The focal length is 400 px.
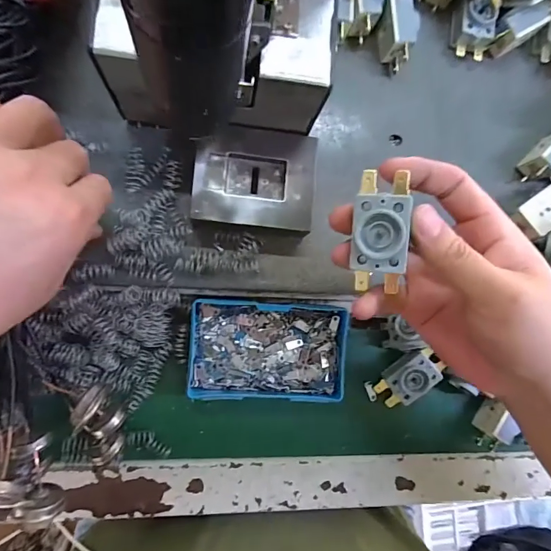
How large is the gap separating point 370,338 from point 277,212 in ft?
0.46

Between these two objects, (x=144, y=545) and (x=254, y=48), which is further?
(x=144, y=545)

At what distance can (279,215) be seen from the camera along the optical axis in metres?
0.26

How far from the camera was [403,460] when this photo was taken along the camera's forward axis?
0.32 m

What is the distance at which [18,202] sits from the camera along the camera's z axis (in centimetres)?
17.0

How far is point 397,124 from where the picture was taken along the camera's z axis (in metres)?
0.31

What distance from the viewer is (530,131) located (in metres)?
0.32

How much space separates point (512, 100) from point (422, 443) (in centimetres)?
29.0

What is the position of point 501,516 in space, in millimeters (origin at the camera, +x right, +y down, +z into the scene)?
(316, 336, 553)

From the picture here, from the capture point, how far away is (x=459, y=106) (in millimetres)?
315

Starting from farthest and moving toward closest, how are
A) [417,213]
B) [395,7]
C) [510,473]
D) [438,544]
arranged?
[438,544]
[510,473]
[395,7]
[417,213]

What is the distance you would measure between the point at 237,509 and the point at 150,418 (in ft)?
0.32

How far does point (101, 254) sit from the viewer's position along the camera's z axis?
0.26 meters

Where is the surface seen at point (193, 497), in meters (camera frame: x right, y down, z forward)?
(-0.061, 0.165, 0.295)

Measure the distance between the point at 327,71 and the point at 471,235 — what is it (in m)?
0.12

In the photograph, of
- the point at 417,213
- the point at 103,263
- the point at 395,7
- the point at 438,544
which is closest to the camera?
the point at 417,213

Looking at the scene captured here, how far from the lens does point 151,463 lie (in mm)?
293

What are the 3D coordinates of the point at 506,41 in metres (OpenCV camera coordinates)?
(0.177, -0.179, 0.304)

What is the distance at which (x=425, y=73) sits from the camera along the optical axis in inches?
12.22

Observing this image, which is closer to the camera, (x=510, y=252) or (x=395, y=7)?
(x=510, y=252)

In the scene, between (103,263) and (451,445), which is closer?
(103,263)

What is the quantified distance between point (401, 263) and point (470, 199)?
0.173ft

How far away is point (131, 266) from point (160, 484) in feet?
0.54
